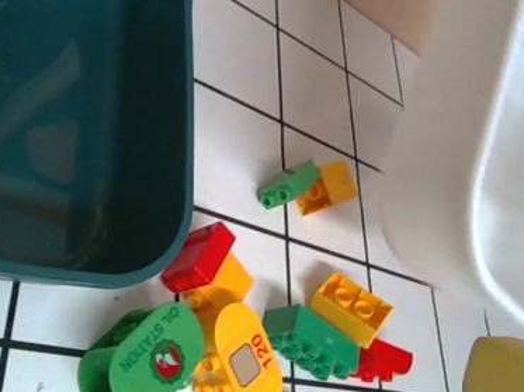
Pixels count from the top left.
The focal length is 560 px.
the on-screen vertical direction for getting the dark teal container at (x=3, y=108) to the green plastic brick at (x=287, y=186) is down
Centring the dark teal container at (x=3, y=108) horizontally in the photo means moving it to the right.
On the horizontal axis of the image, the gripper is positioned relative to the green plastic brick at (x=287, y=186) on the left.
